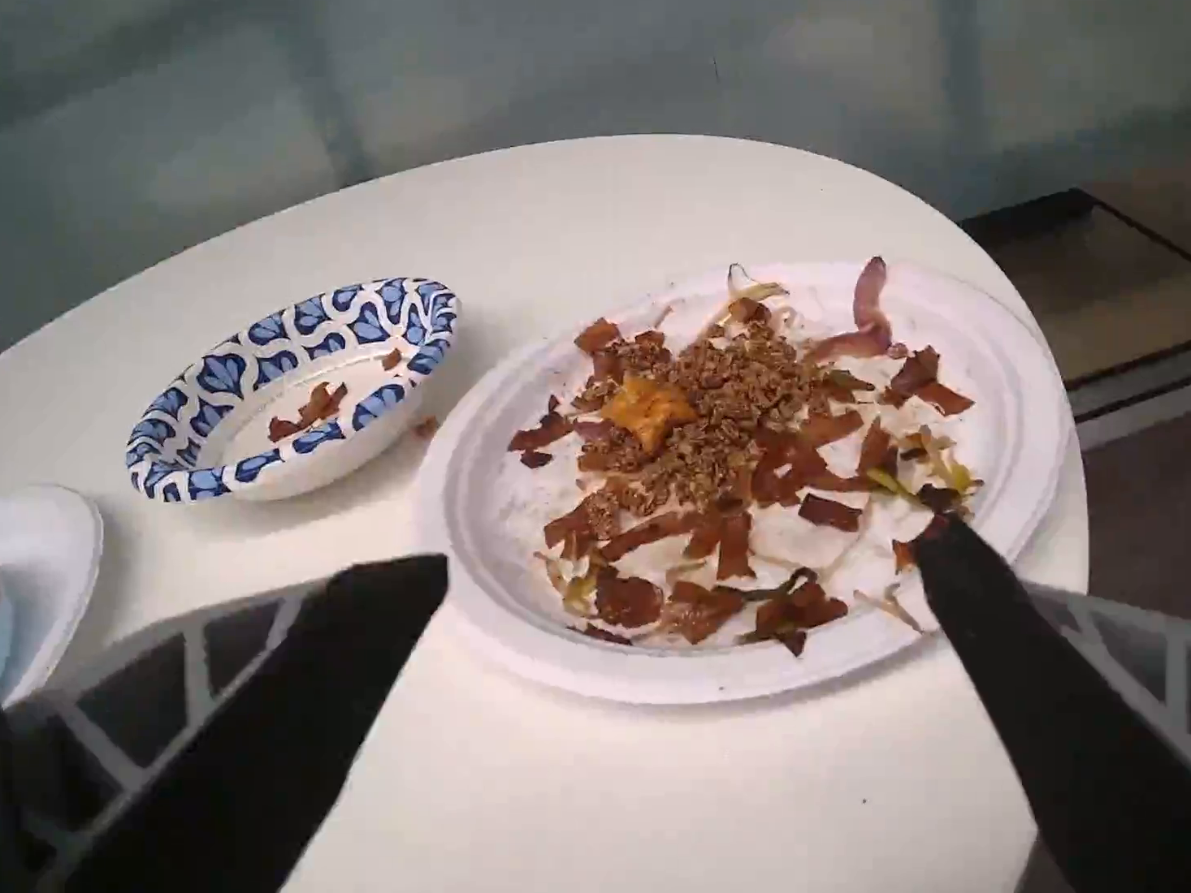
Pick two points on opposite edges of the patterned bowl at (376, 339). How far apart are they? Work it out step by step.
Actual size ≈ 16.8 cm
Edges: (132, 482), (457, 319)
Size in the image = √((457 − 132)² + (482 − 319)²) = 364 px
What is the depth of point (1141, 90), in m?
1.00
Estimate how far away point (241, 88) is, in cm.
82.1
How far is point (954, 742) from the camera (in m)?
0.20
